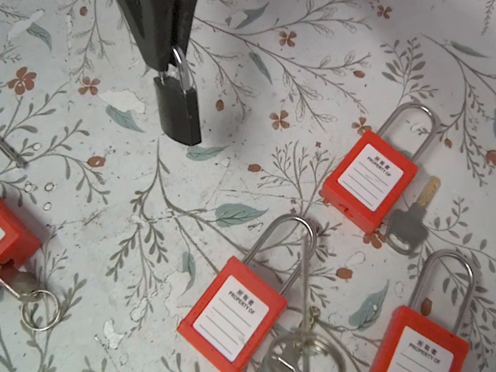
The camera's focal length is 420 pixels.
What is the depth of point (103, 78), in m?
0.29
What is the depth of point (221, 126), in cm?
27.4
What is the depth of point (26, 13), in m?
0.30
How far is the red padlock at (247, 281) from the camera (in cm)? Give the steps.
Real span ≈ 3.8 cm
Edges: (226, 262), (282, 311)
Span in pixels = sqrt((282 - 226)^2 + (311 - 262)^2) = 74 px
Distance from the camera = focal length * real span / span in pixels = 420 * 3.8 / 74 = 21.6 cm
